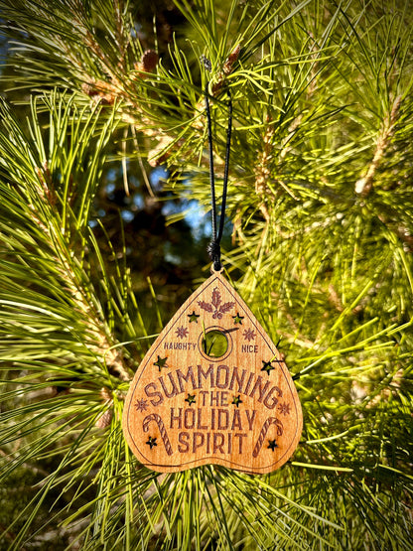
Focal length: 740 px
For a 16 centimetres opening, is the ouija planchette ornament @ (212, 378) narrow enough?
yes
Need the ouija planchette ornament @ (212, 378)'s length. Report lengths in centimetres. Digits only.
15.2
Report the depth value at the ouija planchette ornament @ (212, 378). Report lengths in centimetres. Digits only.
30.2
